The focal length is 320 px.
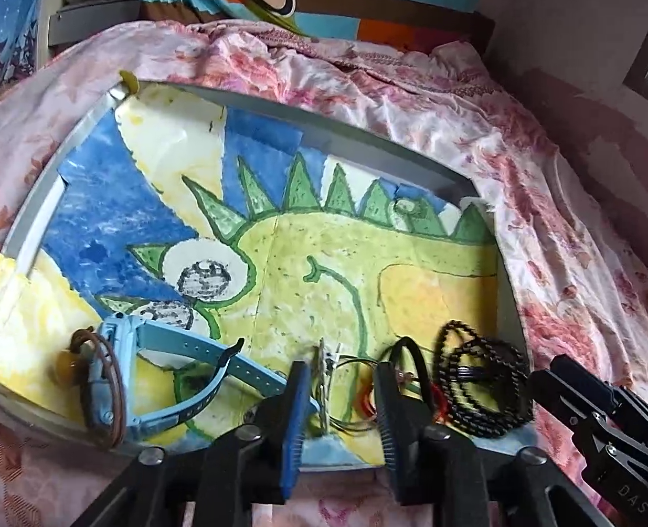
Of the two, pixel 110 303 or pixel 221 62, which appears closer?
pixel 110 303

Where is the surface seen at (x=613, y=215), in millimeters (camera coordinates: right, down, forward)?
(944, -185, 737)

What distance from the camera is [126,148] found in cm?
19.8

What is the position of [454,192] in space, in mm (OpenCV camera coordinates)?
(127, -72, 297)

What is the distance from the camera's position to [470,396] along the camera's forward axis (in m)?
0.19

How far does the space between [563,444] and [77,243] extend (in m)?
0.37

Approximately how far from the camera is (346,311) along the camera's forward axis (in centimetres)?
20.4

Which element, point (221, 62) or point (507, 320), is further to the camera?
point (221, 62)

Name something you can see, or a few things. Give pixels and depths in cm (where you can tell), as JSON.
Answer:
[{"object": "black bead necklace", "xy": [484, 381]}, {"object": "black hair band", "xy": [410, 360]}, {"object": "white clip", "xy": [327, 371], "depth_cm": 17.5}, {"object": "light blue watch", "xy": [158, 376], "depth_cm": 14.2}, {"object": "brown ring", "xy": [117, 393]}, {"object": "grey tray", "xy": [347, 135], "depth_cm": 26.7}]

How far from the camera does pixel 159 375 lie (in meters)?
0.14

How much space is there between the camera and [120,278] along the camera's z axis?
16.0cm

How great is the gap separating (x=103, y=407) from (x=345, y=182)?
0.763 ft

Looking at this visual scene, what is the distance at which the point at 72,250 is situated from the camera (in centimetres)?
14.9

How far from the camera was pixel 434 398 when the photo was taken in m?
0.18

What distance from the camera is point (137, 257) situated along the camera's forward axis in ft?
0.56

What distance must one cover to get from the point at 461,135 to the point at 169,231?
0.71 meters

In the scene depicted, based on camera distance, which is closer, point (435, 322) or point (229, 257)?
point (229, 257)

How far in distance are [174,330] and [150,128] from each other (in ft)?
0.56
